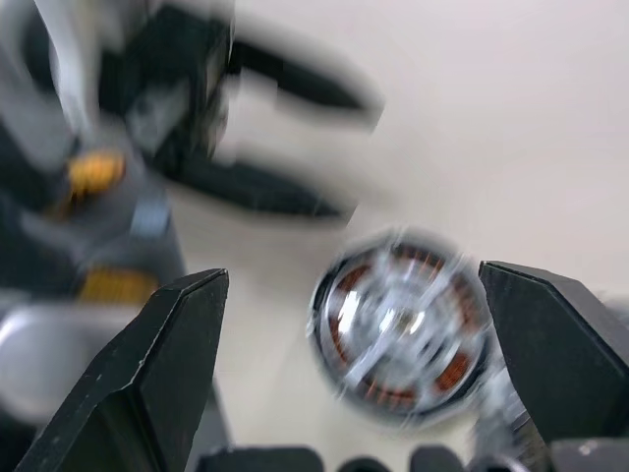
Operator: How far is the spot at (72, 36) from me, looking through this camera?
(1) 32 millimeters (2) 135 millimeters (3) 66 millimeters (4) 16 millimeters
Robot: (2)
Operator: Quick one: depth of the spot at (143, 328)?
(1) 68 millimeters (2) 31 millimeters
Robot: (1)
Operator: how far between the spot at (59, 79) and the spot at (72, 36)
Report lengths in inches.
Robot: 0.6 inches
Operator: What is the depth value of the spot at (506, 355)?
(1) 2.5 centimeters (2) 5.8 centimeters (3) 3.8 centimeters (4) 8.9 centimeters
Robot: (4)
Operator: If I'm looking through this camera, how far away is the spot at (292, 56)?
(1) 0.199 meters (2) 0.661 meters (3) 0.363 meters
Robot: (1)
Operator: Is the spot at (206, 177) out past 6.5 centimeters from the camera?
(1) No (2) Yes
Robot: (2)
